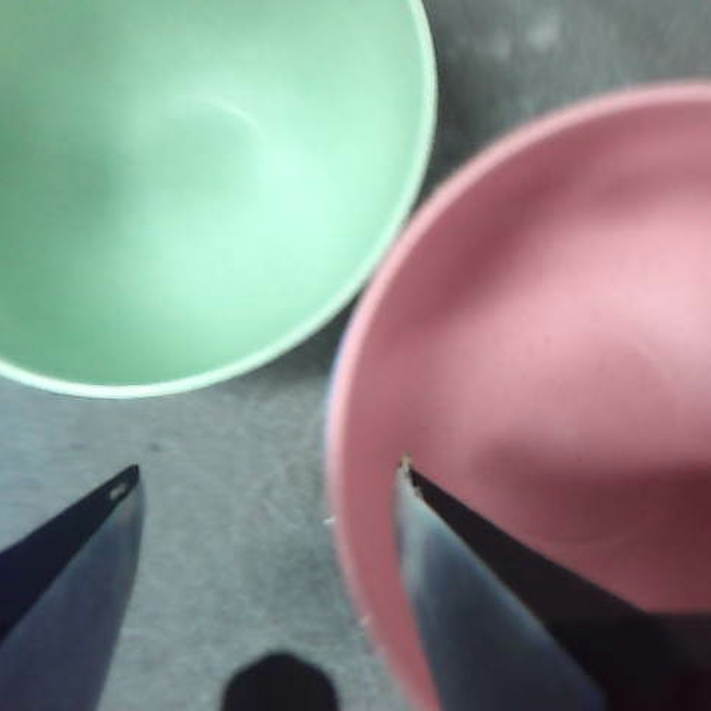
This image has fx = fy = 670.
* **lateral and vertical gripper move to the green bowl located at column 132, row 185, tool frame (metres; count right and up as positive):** [-0.05, 0.04]
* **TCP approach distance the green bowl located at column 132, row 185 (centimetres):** 12
